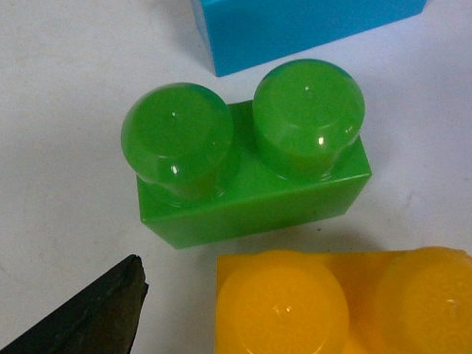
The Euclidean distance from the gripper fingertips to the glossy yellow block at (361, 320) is 0.024 m.
